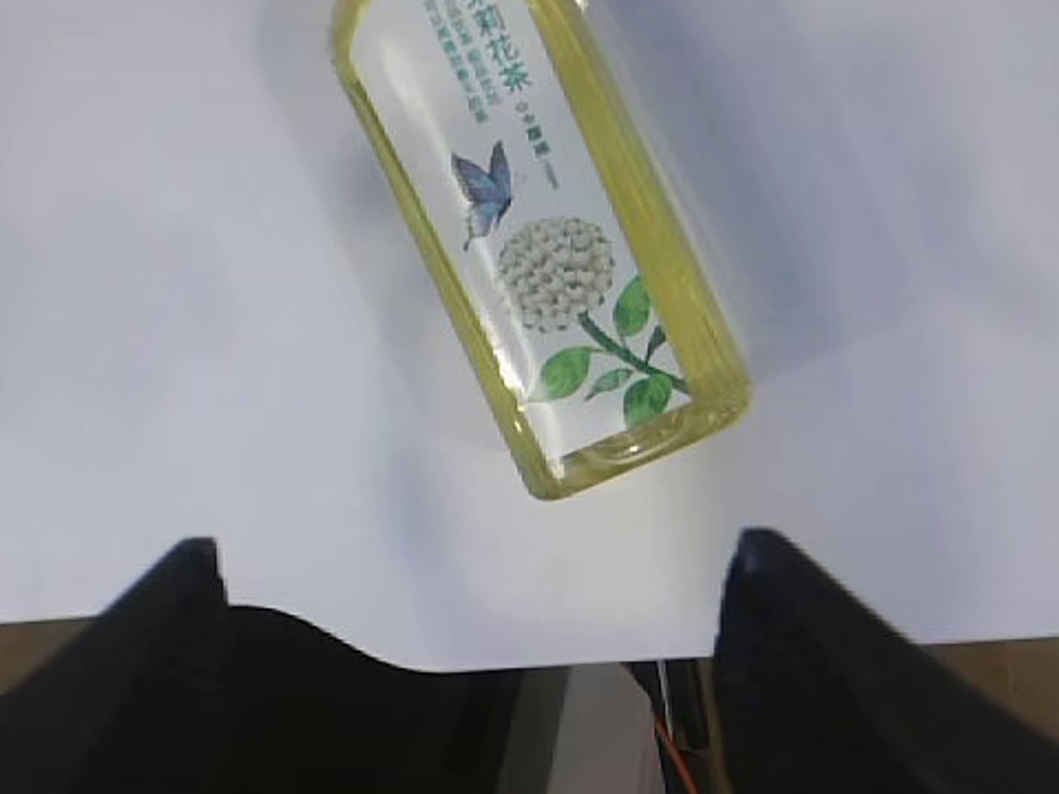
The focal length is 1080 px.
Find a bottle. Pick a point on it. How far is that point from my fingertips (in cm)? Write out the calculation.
Where the fingertips would meet: pixel (469, 564), depth ≈ 12.1 cm
Bottle: pixel (472, 69), depth ≈ 24.5 cm
Forward = object depth − fingertip depth = 24.5 − 12.1 = 12.4 cm
Right of the fingertips ≈ -0.1 cm
Down from the fingertips ≈ -8.6 cm
Distance = √(forward² + right² + down²) = √(12.4² + (-0.1)² + (-8.6)²) = 15.1 cm
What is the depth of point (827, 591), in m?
0.101
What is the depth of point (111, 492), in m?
0.333
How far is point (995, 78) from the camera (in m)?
0.284
